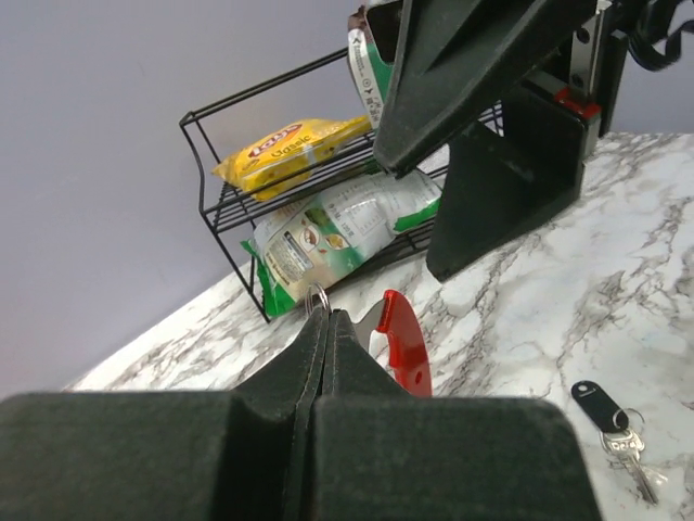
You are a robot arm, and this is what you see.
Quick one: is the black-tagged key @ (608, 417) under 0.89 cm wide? nope
